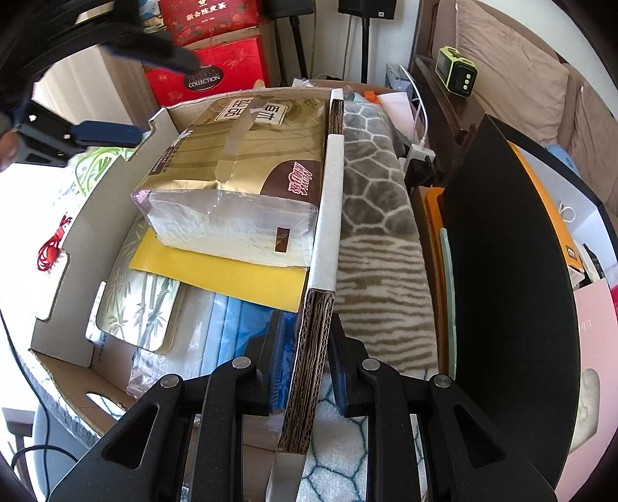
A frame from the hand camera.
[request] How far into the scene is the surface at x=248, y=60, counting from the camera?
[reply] Around 0.420 metres
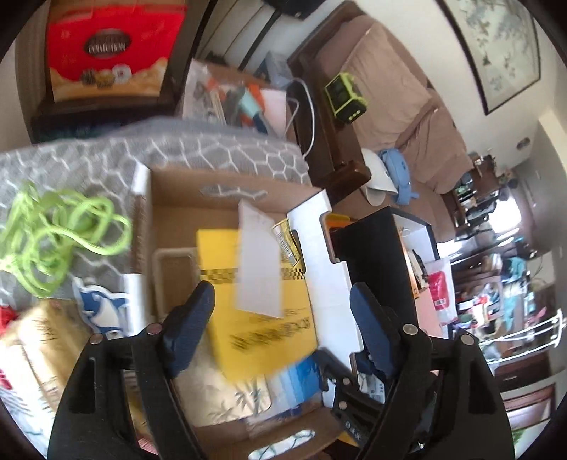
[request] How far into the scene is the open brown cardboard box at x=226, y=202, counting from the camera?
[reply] Around 0.210 metres
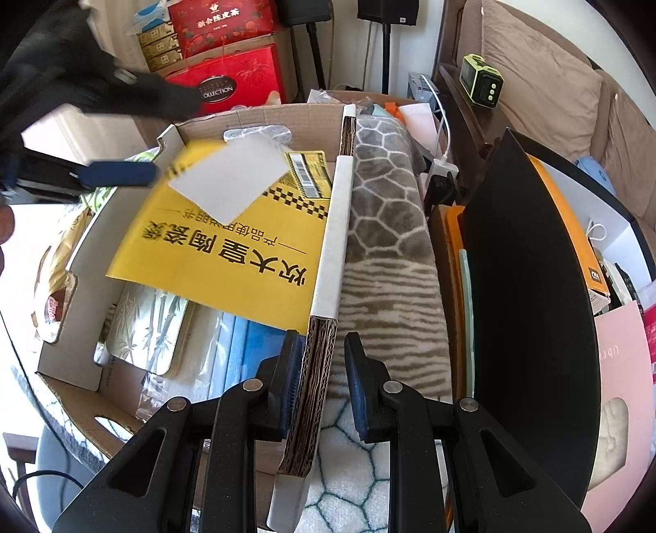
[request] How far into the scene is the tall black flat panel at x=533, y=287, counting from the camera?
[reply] Around 0.110 metres
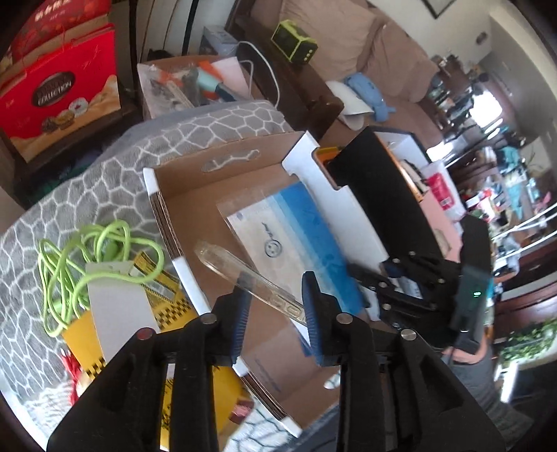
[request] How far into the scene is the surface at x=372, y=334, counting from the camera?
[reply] Around 0.066 metres
